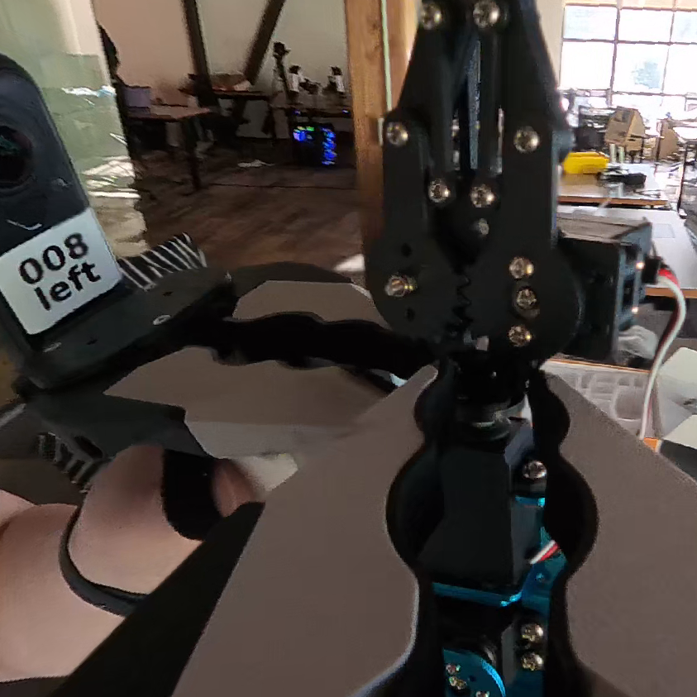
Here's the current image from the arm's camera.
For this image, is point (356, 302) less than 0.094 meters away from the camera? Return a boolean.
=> false
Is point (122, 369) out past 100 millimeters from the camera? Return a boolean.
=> true
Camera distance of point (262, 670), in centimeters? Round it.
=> 7 centimeters
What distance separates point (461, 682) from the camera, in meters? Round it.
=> 0.15 meters
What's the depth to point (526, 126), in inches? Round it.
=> 5 inches
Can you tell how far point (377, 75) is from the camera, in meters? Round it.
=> 3.36 meters
